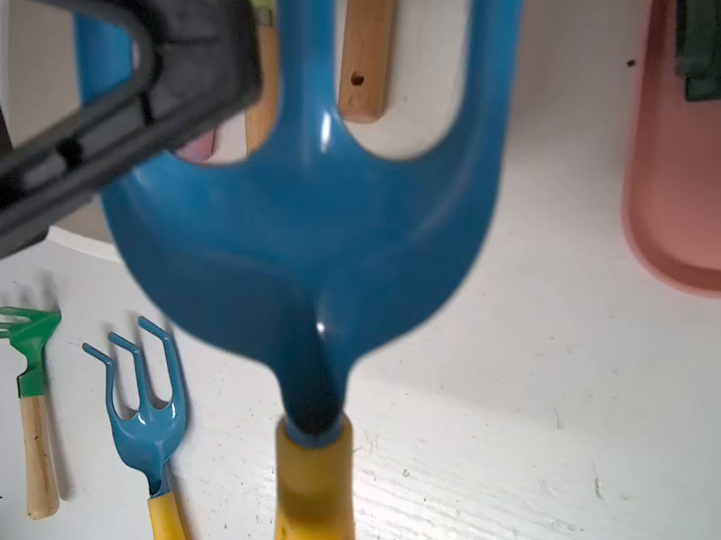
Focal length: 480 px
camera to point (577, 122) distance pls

Depth: 23.5 cm.

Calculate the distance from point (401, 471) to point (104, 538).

About 25.4 cm, straight-line.

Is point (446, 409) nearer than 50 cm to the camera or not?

Yes.

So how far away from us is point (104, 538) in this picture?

It's roughly 34.5 cm from the lens.

